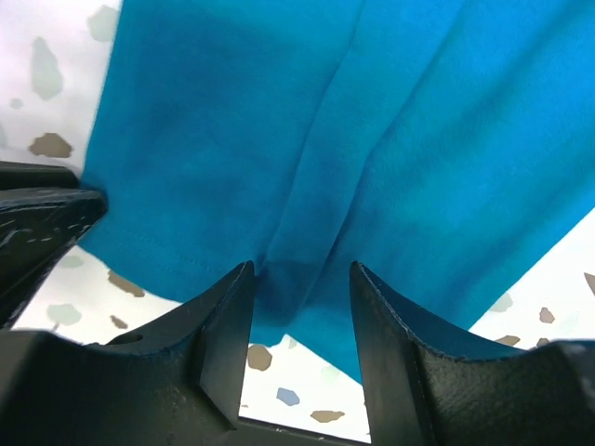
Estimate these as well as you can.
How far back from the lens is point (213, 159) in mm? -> approximately 144 mm
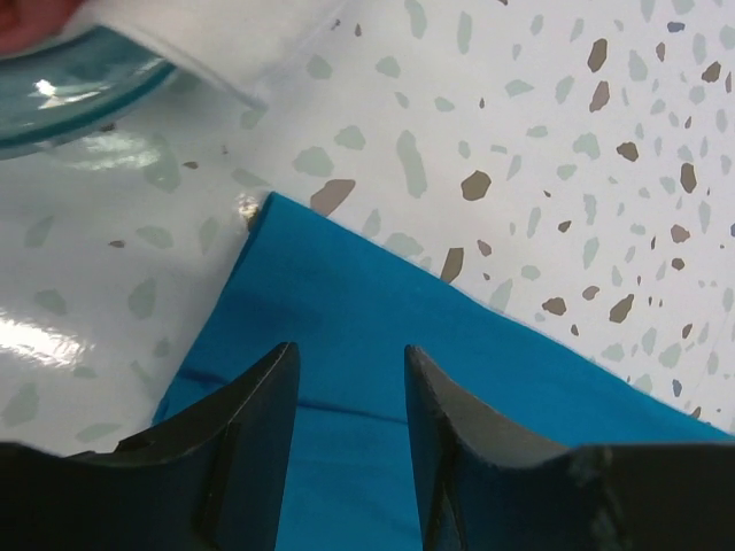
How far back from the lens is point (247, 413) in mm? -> approximately 88 mm
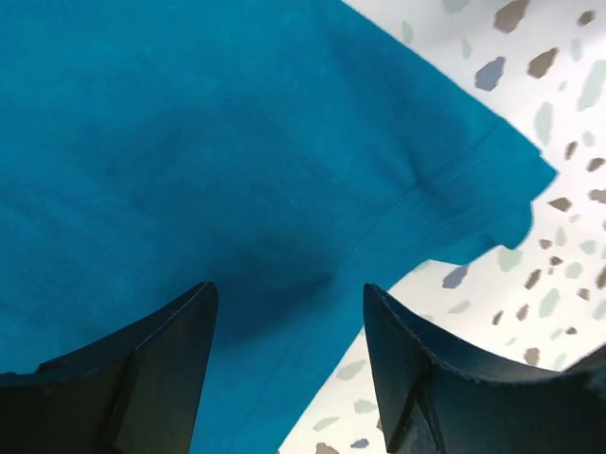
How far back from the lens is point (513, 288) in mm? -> approximately 219 mm
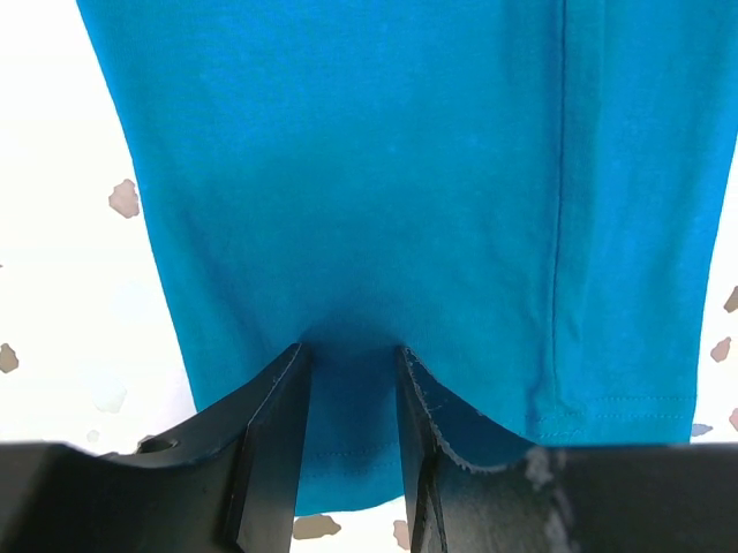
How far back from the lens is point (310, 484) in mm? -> approximately 169 mm
